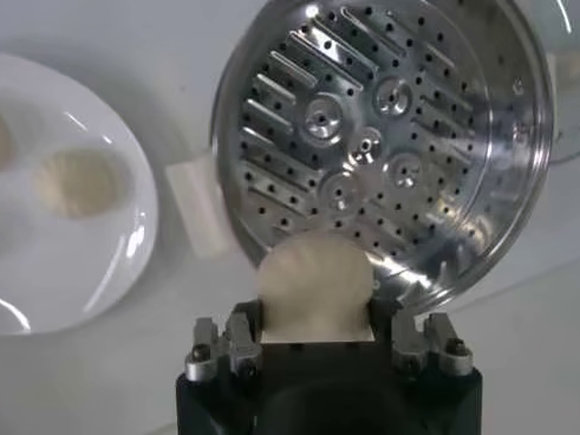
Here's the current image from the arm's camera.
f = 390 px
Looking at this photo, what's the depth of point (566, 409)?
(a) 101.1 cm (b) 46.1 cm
(b) 46.1 cm
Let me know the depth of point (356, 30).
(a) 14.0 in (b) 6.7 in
(a) 14.0 in
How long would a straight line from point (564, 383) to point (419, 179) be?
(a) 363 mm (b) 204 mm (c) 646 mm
(a) 363 mm
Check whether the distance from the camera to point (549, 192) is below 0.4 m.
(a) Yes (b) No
(b) No
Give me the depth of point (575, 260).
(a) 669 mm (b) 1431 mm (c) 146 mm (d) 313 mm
(a) 669 mm
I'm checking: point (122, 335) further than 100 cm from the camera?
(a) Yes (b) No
(b) No
